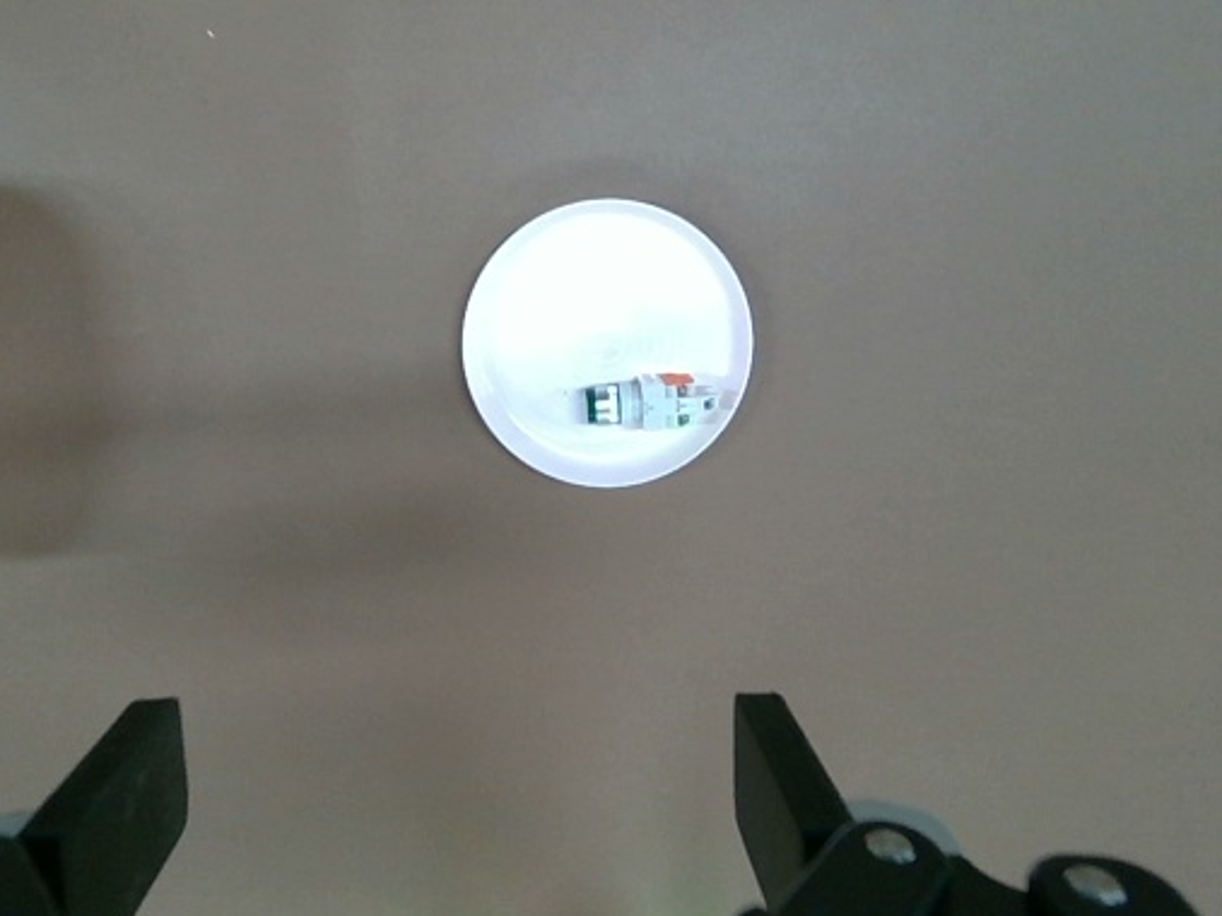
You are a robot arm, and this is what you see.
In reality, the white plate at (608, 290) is 18.6 cm wide.
